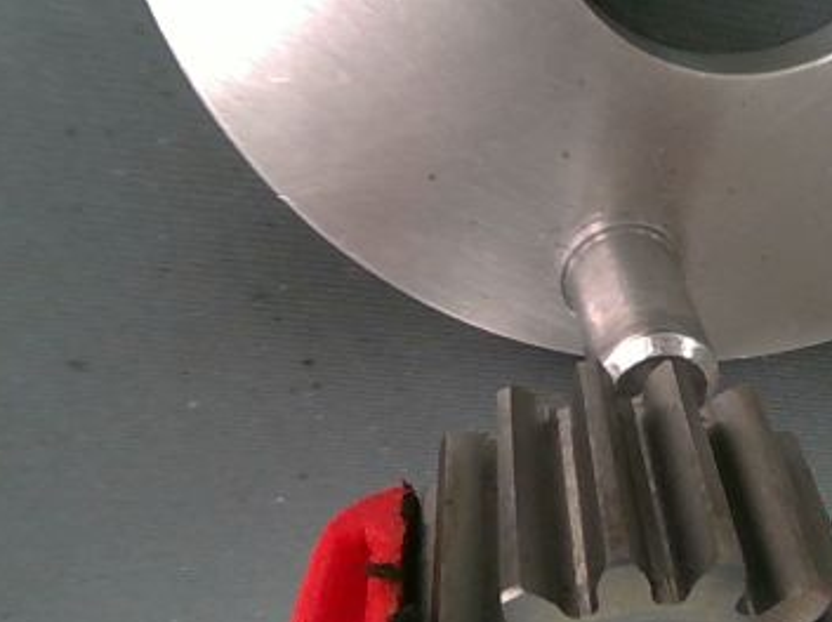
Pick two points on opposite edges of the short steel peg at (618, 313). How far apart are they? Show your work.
Actual size ≈ 1.3 cm
Edge pixels: (581, 326), (686, 290)
Apparent size = √((686 − 581)² + (326 − 290)²) = 111 px
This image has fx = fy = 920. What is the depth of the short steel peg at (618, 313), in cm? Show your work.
Depth = focal length × actual size / apparent size = 920 × 1.3 / 111 = 10.8 cm
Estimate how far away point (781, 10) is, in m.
0.12
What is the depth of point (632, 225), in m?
0.12
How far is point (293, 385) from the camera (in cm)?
14.2
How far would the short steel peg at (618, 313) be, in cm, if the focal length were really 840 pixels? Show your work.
Depth = focal length × actual size / apparent size = 840 × 1.3 / 111 = 9.8 cm
